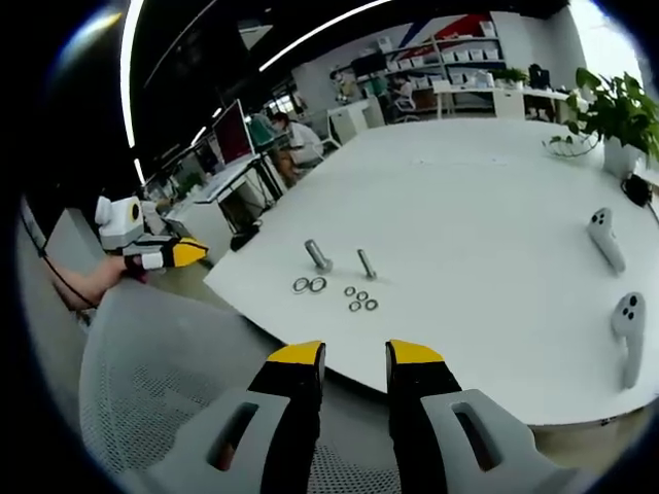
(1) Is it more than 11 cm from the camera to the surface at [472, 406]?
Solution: nope
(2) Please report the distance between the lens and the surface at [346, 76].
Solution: The depth is 378.6 cm.
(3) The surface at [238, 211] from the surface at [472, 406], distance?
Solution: Looks like 265.5 cm.
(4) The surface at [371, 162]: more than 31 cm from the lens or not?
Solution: yep
